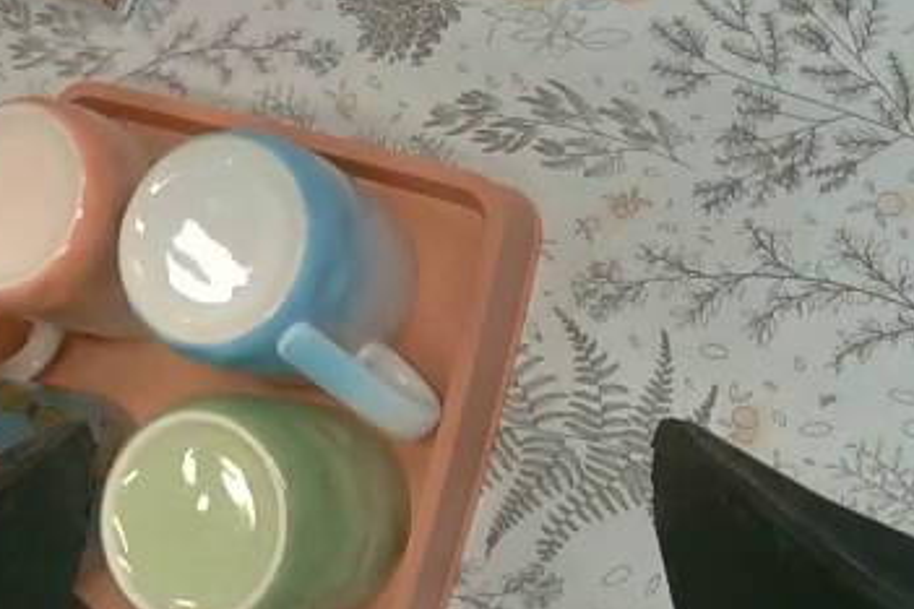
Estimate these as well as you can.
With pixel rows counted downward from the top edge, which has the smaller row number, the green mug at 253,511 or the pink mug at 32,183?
the pink mug

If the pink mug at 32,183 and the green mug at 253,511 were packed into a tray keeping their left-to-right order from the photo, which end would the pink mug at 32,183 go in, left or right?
left

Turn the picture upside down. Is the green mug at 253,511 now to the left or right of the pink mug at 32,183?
left

